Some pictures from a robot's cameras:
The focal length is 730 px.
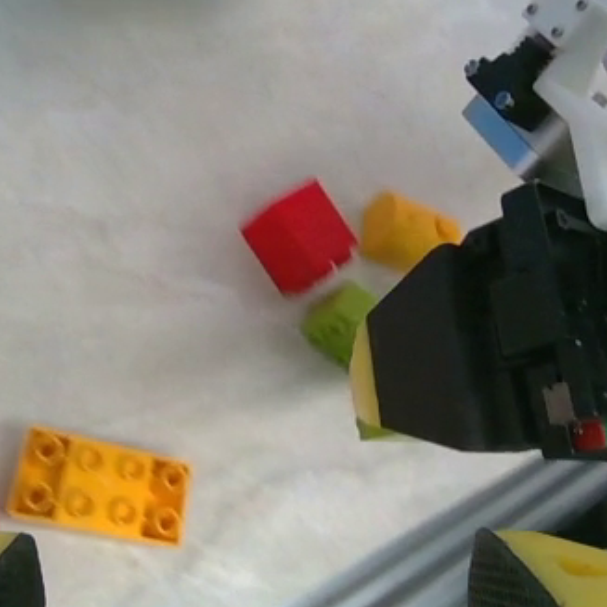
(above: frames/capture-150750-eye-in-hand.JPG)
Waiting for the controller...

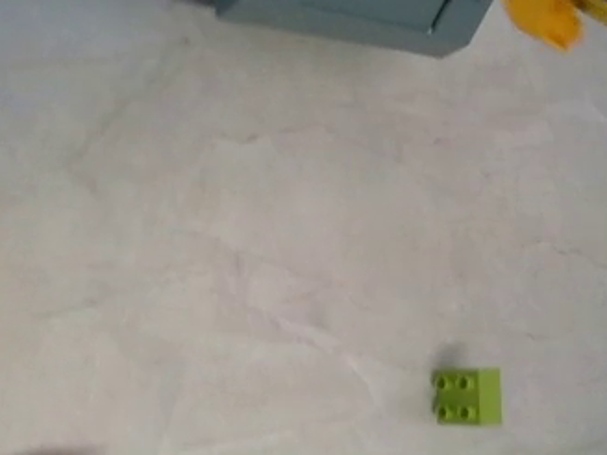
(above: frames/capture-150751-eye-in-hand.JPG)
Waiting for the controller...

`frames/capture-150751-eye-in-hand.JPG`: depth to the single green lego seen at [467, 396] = 40.4 centimetres
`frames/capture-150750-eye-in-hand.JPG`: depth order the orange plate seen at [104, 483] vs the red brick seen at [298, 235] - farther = the red brick
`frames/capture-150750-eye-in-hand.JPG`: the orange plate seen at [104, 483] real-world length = 6.3 centimetres
